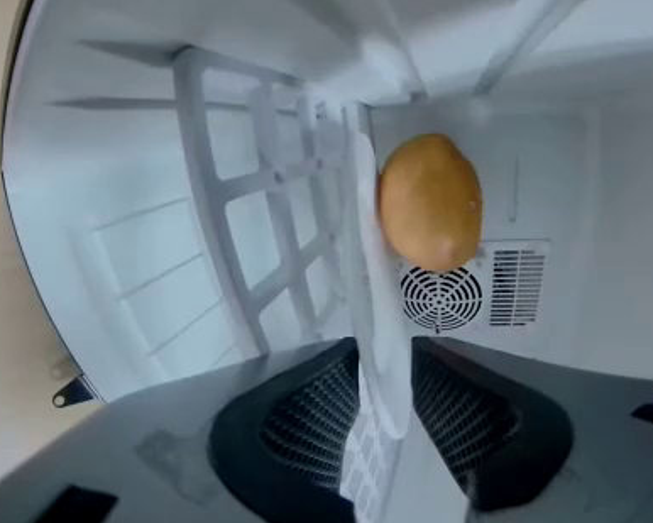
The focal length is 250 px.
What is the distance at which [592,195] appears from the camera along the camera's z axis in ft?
0.418

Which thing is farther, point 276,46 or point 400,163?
point 400,163

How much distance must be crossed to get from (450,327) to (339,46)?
0.821ft

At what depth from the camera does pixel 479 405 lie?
6.1 cm

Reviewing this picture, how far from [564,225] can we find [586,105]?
0.325ft

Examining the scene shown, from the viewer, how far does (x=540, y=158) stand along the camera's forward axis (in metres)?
0.137

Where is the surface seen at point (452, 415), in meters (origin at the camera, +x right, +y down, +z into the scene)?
(0.040, 0.055, 0.077)

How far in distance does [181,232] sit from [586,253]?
1.244 feet

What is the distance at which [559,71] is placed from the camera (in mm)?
55

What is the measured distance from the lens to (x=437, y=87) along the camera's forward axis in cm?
9.9

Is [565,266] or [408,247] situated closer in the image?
[408,247]

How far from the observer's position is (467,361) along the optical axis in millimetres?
73

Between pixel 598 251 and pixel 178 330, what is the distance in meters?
0.395

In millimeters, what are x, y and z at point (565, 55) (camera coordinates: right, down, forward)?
(71, -62, 40)

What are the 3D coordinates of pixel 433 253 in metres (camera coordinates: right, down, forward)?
(0.060, -0.004, 0.134)

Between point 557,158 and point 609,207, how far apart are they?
59 mm

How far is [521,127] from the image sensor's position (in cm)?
13.4

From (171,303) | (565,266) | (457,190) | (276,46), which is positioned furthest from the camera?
(171,303)

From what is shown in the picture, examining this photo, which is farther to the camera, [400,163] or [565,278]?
[565,278]

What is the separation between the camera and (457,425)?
7.4 cm

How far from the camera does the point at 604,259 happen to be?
0.433ft

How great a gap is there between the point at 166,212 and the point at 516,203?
0.314m

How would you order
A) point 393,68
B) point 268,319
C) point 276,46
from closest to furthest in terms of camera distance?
point 276,46, point 393,68, point 268,319
